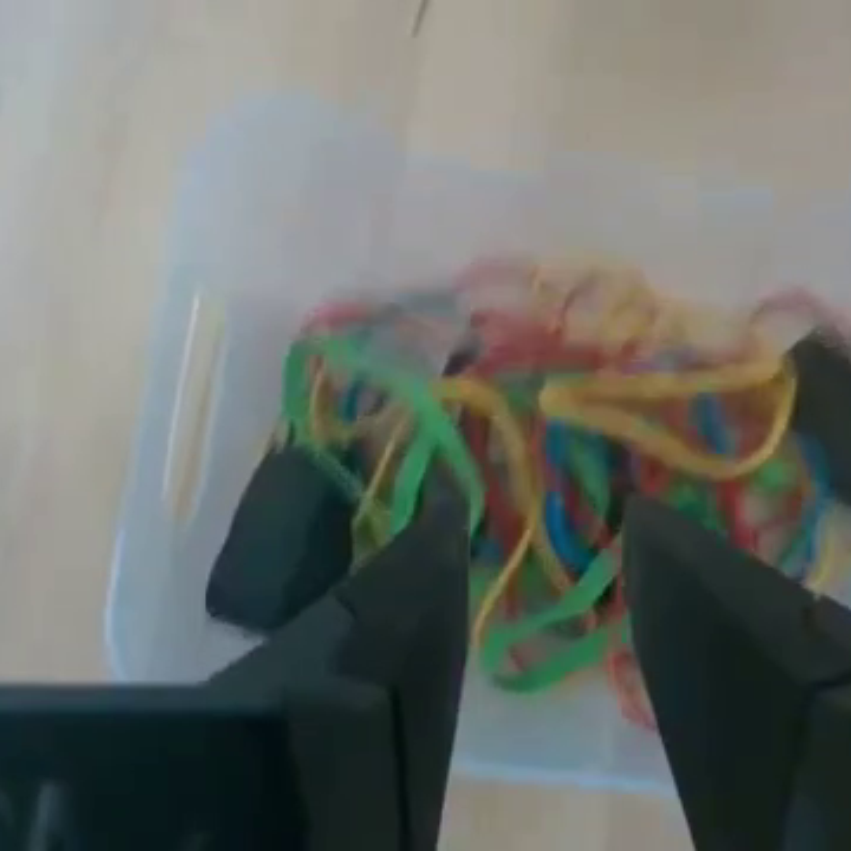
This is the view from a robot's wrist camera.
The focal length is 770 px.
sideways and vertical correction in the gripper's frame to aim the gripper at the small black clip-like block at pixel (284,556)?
It's 5.4 centimetres to the left and 3.9 centimetres down in the gripper's frame.
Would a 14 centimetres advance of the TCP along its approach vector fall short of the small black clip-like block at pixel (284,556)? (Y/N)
N.
